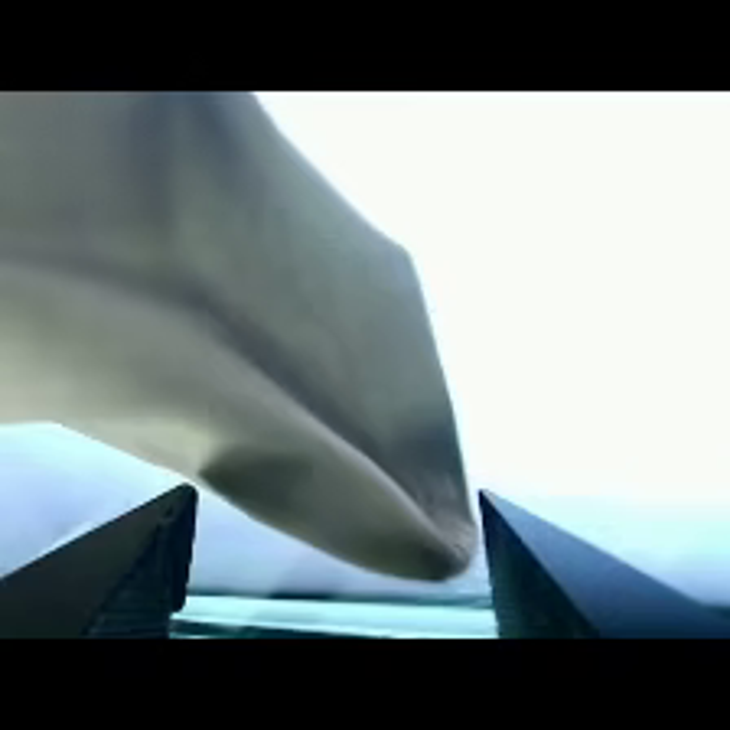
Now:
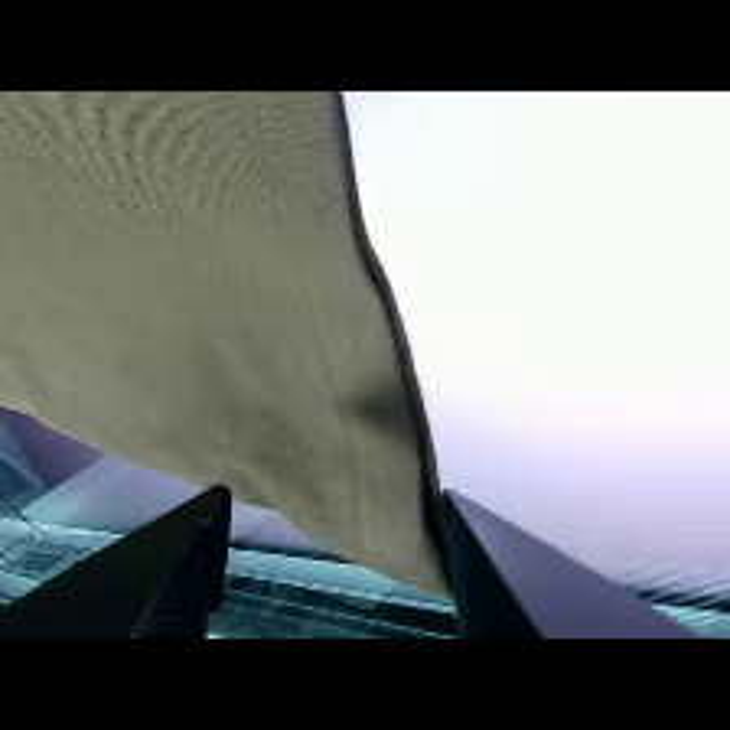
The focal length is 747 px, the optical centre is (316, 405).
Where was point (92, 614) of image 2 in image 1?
on the gripper
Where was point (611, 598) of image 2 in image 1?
on the gripper
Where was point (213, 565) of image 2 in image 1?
on the gripper
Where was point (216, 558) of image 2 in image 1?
on the gripper
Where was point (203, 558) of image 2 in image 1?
on the gripper
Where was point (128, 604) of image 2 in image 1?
on the gripper
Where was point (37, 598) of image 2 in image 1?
on the gripper
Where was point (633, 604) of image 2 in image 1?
on the gripper
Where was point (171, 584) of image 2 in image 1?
on the gripper
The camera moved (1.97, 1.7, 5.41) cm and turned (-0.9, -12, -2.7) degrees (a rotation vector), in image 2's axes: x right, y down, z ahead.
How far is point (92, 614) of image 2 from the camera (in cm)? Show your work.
Match in image 1: it moves with the camera, so can't triangulate
Depth ≈ 10.4 cm
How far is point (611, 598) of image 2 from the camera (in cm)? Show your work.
Match in image 1: it moves with the camera, so can't triangulate
Depth ≈ 11.1 cm
